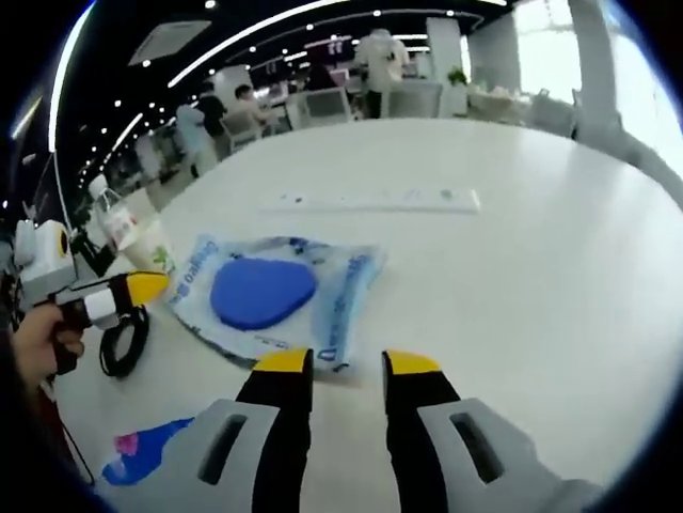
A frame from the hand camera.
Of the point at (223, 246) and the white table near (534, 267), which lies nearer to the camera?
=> white table near (534, 267)
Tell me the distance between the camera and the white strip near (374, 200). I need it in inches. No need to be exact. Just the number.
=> 11
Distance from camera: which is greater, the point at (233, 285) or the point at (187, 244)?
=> point at (187, 244)
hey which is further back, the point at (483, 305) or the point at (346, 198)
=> point at (346, 198)
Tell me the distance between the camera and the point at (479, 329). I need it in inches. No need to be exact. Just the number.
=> 5
